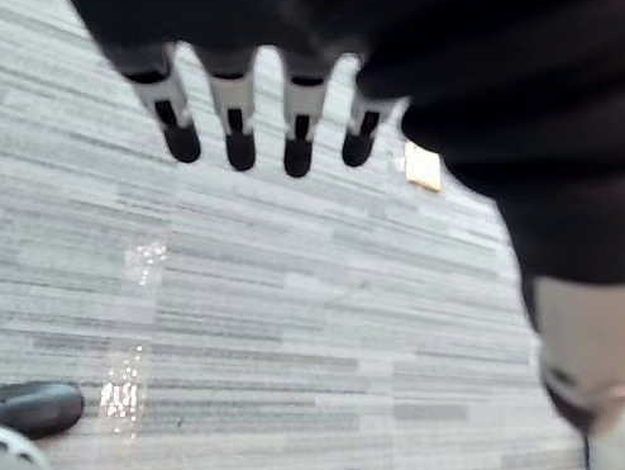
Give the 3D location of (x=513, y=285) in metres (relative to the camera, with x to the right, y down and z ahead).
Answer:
(0.547, 0.140, 1.071)

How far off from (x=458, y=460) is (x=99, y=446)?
699mm

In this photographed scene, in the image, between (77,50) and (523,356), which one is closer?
(77,50)

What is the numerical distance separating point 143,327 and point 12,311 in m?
0.168

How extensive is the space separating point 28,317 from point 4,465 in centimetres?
39.8

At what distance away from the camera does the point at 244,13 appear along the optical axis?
0.267ft

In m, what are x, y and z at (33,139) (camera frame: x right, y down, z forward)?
(-0.419, -0.142, 0.557)

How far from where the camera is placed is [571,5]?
102mm

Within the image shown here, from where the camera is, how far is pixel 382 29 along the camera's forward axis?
84mm

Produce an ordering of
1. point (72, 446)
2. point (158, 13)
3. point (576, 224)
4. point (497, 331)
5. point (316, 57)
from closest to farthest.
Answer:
1. point (158, 13)
2. point (316, 57)
3. point (576, 224)
4. point (72, 446)
5. point (497, 331)

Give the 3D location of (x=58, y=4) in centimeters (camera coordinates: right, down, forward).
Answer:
(-42.7, -38.6, 63.1)

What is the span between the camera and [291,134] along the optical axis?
5.78 inches

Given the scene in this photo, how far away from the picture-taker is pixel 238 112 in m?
0.122

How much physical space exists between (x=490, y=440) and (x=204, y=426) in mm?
662

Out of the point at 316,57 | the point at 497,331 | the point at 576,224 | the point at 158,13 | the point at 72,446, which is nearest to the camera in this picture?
the point at 158,13

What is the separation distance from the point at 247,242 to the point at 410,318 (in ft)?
1.334

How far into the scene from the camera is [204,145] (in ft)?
2.306

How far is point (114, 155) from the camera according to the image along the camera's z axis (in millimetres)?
612

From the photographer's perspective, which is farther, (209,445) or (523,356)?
(523,356)

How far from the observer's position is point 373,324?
2.602 feet

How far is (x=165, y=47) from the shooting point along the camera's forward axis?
82 mm

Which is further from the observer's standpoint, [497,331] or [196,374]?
[497,331]

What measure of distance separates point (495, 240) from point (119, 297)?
96.1 centimetres
